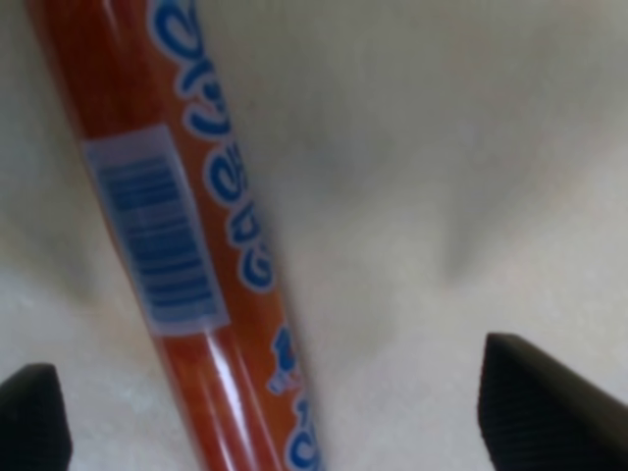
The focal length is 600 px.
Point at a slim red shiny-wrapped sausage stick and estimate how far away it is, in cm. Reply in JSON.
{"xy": [131, 66], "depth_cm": 9.8}
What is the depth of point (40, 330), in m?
0.14
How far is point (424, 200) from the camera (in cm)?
13.6
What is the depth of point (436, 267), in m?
0.14
